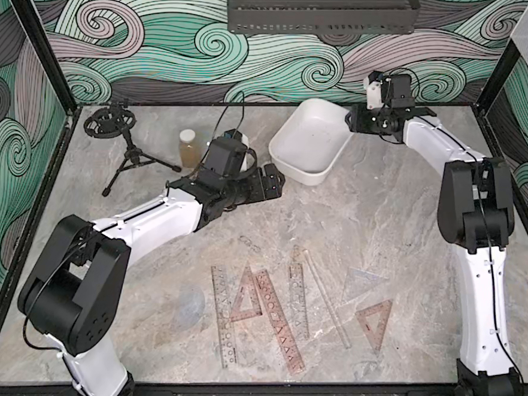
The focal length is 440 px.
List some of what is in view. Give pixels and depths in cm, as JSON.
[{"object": "blue clear protractor", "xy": [191, 302], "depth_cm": 88.3}]
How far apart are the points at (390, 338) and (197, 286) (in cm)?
39.3
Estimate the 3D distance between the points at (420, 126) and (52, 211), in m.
0.83
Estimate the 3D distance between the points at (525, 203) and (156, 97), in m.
1.02
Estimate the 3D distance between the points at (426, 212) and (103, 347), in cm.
75.4
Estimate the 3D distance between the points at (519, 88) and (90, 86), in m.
1.16
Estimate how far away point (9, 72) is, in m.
0.98
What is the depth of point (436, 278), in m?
0.91
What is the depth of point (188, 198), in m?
0.65
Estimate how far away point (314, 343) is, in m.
0.83
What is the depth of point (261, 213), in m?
1.01
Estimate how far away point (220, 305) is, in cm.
87.2
